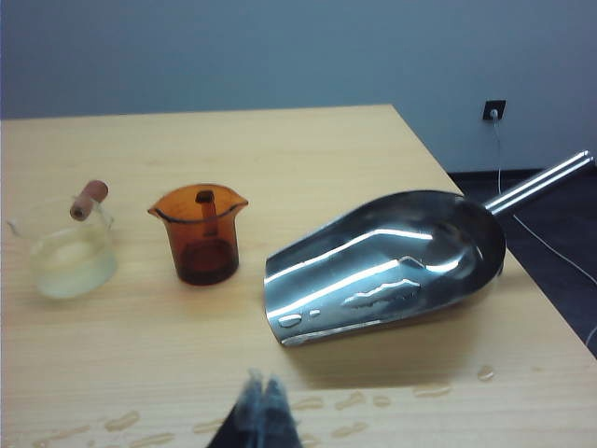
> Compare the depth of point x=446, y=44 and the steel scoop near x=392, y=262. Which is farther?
Point x=446, y=44.
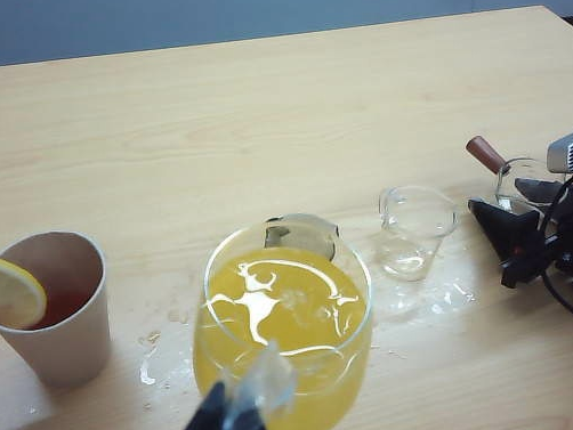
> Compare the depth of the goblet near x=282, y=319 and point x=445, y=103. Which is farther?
Point x=445, y=103.
